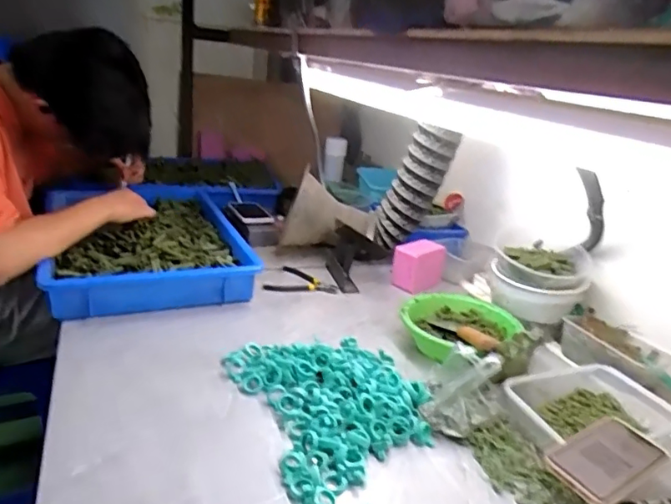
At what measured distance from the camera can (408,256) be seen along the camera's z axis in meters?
1.159

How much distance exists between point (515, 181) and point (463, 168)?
0.451 feet

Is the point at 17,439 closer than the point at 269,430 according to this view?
No

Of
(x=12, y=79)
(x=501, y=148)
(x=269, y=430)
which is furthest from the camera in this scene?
(x=501, y=148)

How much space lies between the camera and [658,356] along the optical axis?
91.0cm

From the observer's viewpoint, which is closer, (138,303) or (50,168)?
(138,303)

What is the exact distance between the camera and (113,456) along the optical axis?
24.75 inches

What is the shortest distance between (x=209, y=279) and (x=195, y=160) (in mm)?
927

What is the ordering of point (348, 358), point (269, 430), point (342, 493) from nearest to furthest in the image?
point (342, 493), point (269, 430), point (348, 358)

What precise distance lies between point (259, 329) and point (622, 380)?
589 mm

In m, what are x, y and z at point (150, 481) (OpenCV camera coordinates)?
(-0.206, 0.255, 0.603)

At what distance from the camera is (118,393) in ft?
2.394

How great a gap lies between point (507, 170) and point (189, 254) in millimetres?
773

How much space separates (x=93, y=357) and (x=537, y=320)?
746mm

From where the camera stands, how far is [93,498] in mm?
576

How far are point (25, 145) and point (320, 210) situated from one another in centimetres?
65.1

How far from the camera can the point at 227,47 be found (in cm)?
178.7

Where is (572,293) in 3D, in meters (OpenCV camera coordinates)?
(0.414, 0.072, 0.948)

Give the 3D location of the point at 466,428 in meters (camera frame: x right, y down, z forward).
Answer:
(0.171, 0.231, 0.710)

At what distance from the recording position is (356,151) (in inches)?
69.31

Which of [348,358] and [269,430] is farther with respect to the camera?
[348,358]

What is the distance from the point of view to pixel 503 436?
70.8 centimetres

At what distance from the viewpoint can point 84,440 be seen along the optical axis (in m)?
0.643
